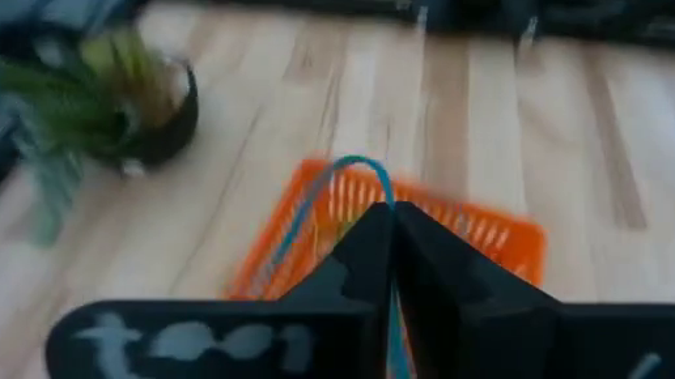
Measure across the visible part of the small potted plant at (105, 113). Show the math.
Physical size ≈ 12.7 cm
Opposite edges: (15, 137), (195, 90)
Size in the image = √((195 - 15)² + (137 - 90)²) = 186 px
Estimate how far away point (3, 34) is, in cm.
38.9
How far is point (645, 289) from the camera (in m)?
0.278
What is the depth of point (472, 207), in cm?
25.4
